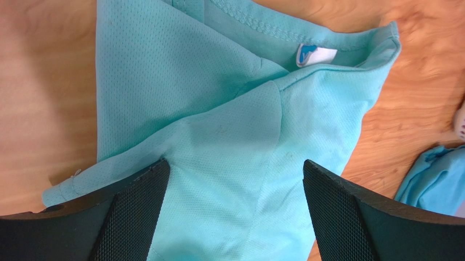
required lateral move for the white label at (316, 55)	right
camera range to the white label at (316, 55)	15.6 cm
